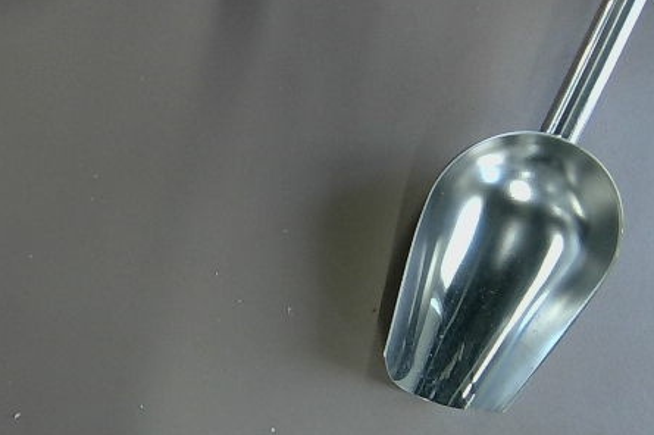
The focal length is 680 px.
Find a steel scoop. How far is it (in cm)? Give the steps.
Location: (518, 234)
Edges: (479, 144), (619, 237)
Apparent size = √((619 − 479)² + (237 − 144)²) = 168 px
True size ≈ 8.1 cm
Distance = focal length × true size / apparent size = 680 × 8.1 / 168 = 32.8 cm
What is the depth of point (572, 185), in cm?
33.0
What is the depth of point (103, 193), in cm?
36.2
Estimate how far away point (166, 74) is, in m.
0.366
